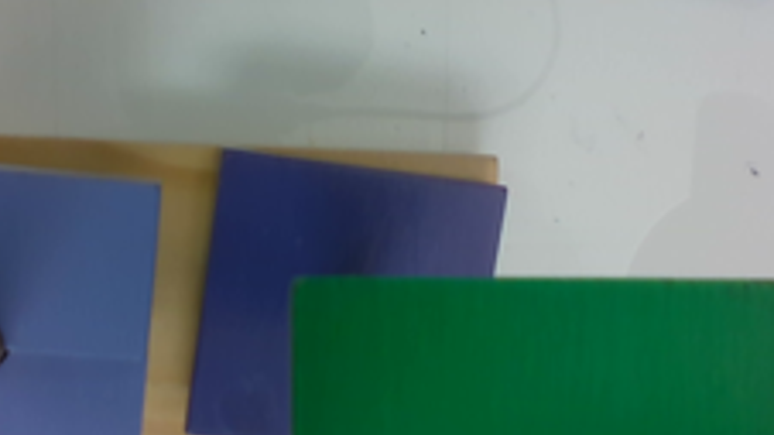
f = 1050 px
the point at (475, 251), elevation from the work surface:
3.0 cm
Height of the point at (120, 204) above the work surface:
8.5 cm
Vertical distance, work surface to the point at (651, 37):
0.0 cm
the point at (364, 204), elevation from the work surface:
3.0 cm
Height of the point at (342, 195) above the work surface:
3.0 cm
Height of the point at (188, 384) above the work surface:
1.5 cm
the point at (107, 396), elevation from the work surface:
7.7 cm
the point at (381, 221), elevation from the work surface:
3.0 cm
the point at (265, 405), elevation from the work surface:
2.7 cm
